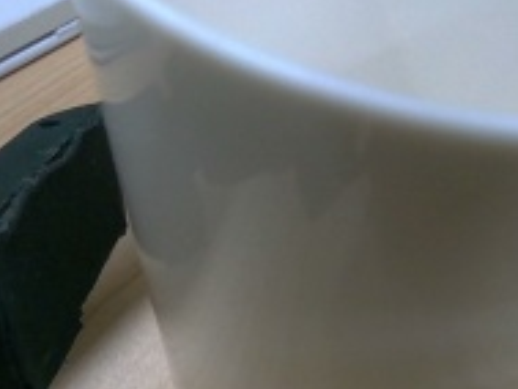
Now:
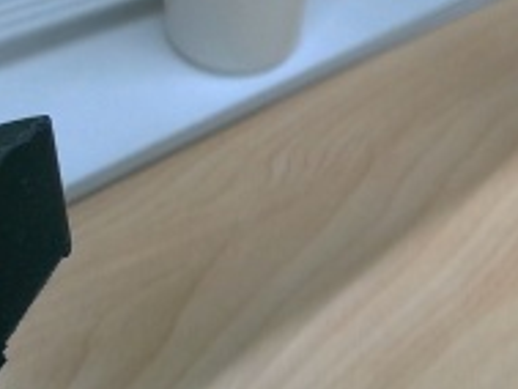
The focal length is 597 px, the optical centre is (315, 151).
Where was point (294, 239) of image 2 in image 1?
out of view
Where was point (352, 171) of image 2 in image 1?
out of view
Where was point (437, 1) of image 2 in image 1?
out of view
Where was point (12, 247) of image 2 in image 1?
on the gripper
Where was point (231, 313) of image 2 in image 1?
out of view
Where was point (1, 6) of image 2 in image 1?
out of view
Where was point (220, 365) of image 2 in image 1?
out of view
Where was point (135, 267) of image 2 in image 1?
out of view
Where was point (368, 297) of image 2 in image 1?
out of view
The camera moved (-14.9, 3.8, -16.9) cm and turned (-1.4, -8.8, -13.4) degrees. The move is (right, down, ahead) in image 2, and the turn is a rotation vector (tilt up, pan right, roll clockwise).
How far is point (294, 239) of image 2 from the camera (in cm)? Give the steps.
Match in image 1: out of view, so can't triangulate
Estimated depth ≈ 23.9 cm
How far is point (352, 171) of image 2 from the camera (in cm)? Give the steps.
Match in image 1: out of view, so can't triangulate
Estimated depth ≈ 26.8 cm
